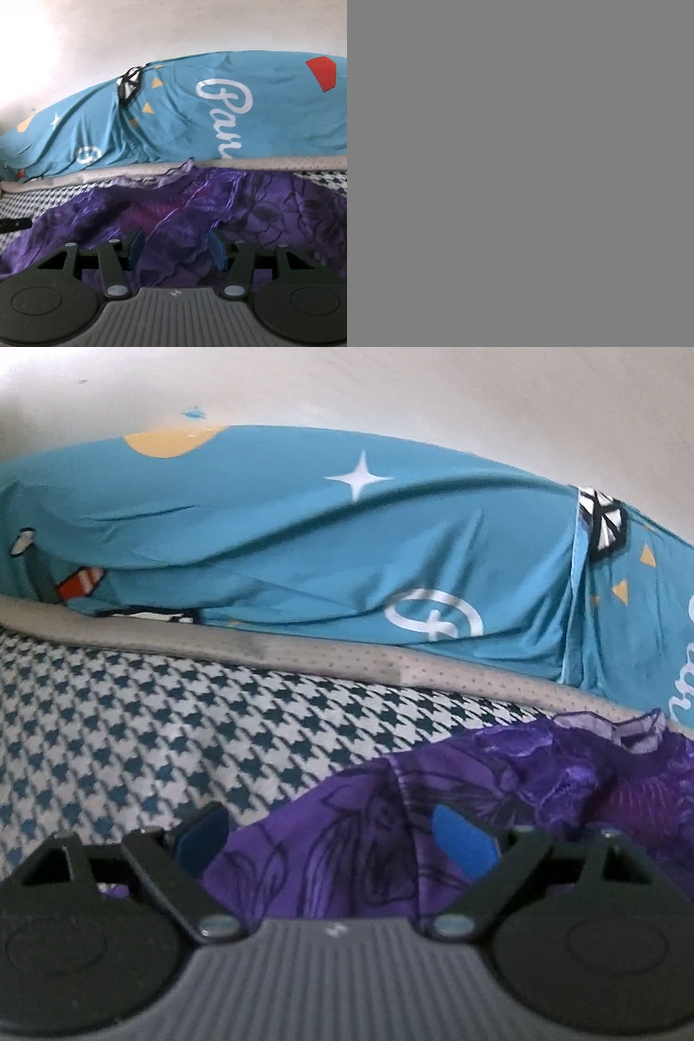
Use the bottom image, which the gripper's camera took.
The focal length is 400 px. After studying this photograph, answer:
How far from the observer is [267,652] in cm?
29.9

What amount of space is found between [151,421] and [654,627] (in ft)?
1.711

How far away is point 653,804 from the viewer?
0.217m

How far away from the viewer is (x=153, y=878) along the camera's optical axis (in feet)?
0.217

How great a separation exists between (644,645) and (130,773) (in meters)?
0.408

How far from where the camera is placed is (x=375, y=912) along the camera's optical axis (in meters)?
0.153

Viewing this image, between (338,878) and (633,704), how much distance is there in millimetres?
310

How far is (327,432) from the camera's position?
269 mm

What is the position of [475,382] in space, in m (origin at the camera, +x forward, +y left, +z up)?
(0.258, -0.113, 0.276)

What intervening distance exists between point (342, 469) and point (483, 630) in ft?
0.537

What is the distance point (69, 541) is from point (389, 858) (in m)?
0.379

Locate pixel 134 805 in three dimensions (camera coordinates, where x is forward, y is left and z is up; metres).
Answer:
(0.195, 0.119, -0.061)

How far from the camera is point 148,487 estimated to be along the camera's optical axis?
10.88 inches

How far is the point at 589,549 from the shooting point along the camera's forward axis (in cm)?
25.6

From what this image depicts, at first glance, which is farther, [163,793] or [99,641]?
[99,641]

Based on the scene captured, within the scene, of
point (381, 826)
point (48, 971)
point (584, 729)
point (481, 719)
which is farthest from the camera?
point (481, 719)

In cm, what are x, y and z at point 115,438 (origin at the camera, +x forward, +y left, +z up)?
(27.6, 21.8, 24.8)

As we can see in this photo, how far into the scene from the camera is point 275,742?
241 mm

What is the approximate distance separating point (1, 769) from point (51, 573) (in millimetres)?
224

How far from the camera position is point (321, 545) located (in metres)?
0.286

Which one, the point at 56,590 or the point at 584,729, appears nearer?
the point at 584,729

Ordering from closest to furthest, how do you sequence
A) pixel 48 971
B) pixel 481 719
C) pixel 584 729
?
pixel 48 971 < pixel 584 729 < pixel 481 719

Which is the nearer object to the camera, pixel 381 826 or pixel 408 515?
pixel 381 826
